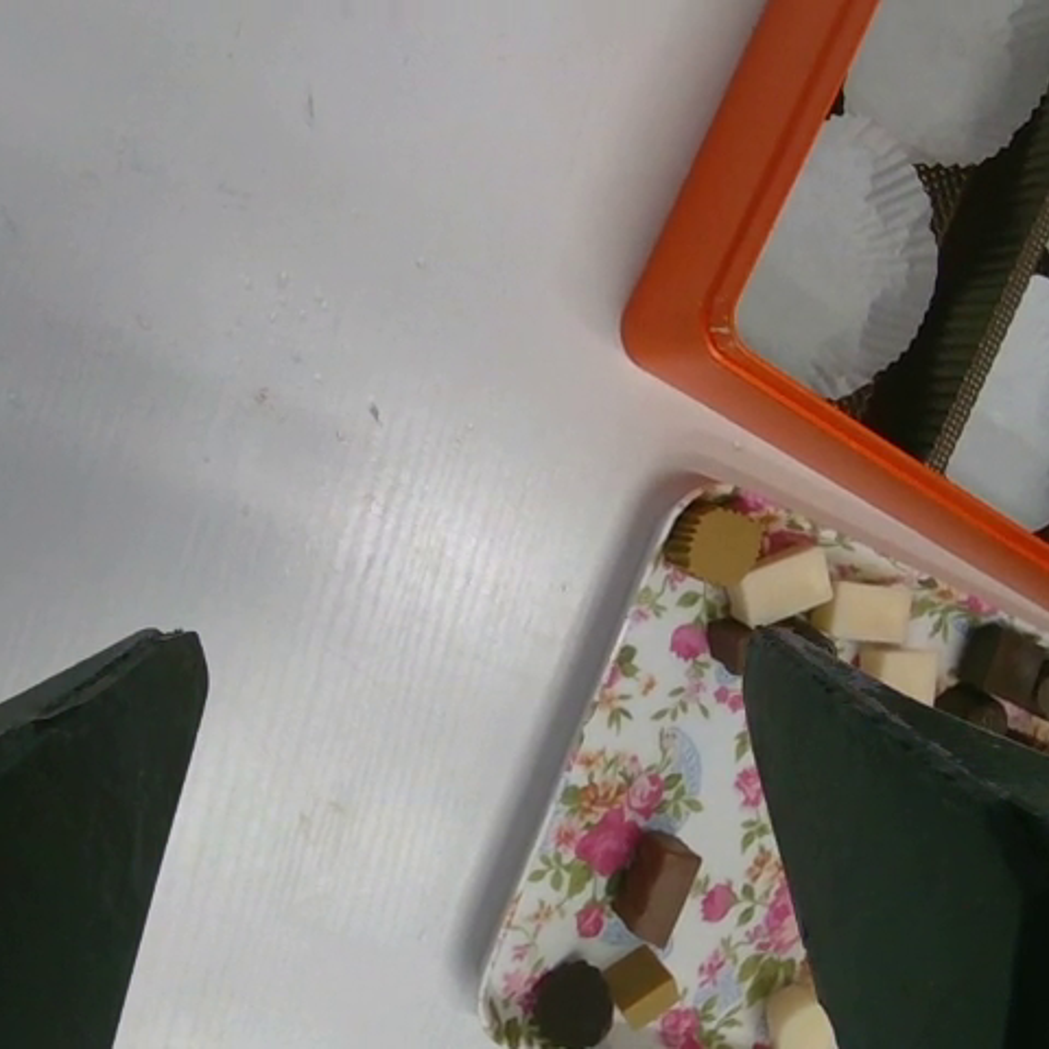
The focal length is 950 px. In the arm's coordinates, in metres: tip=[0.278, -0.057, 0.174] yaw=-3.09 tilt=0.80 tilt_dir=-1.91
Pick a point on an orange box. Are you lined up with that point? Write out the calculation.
Orange box: at (685, 344)
Where the gripper would land, going straight down: (286, 520)
Error right in the picture ≈ 0.116 m
Error up in the picture ≈ 0.054 m
Picture right, in the arm's axes = (cos(yaw), sin(yaw)) = (cos(-3.09), sin(-3.09)) = (-0.999, -0.052)
Picture up, in the arm's axes = (-sin(yaw), cos(yaw)) = (0.052, -0.999)
Move = error right * picture right + error up * picture up = 0.116 * (-0.999, -0.052) + 0.054 * (0.052, -0.999) = (-0.113, -0.060) m
Target = tip + move = (0.278, -0.057) + (-0.113, -0.060) = (0.165, -0.117) m
Length of the move = sqrt((-0.113)^2 + (-0.060)^2) = 0.128 m
Lined up (within 0.02 m)? 0.128 >= 0.02, so no
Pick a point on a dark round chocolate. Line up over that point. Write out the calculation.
Dark round chocolate: at (569, 993)
Where the gripper would land, going straight down: (286, 520)
Error right in the picture ≈ 0.094 m
Error up in the picture ≈ -0.174 m
Picture right, in the arm's axes = (cos(yaw), sin(yaw)) = (cos(-3.09), sin(-3.09)) = (-0.999, -0.052)
Picture up, in the arm's axes = (-sin(yaw), cos(yaw)) = (0.052, -0.999)
Move = error right * picture right + error up * picture up = 0.094 * (-0.999, -0.052) + (-0.174) * (0.052, -0.999) = (-0.103, 0.169) m
Target = tip + move = (0.278, -0.057) + (-0.103, 0.169) = (0.175, 0.112) m
Length of the move = sqrt((-0.103)^2 + 0.169^2) = 0.198 m
Lined up before moving (within 0.02 m)? 0.198 >= 0.02, so no
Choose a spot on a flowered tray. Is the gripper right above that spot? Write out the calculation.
Flowered tray: at (658, 774)
Where the gripper would land, going straight down: (286, 520)
Error right in the picture ≈ 0.133 m
Error up in the picture ≈ -0.100 m
Picture right, in the arm's axes = (cos(yaw), sin(yaw)) = (cos(-3.09), sin(-3.09)) = (-0.999, -0.052)
Picture up, in the arm's axes = (-sin(yaw), cos(yaw)) = (0.052, -0.999)
Move = error right * picture right + error up * picture up = 0.133 * (-0.999, -0.052) + (-0.100) * (0.052, -0.999) = (-0.138, 0.093) m
Target = tip + move = (0.278, -0.057) + (-0.138, 0.093) = (0.140, 0.036) m
Length of the move = sqrt((-0.138)^2 + 0.093^2) = 0.166 m
Lined up (within 0.02 m)? 0.166 >= 0.02, so no
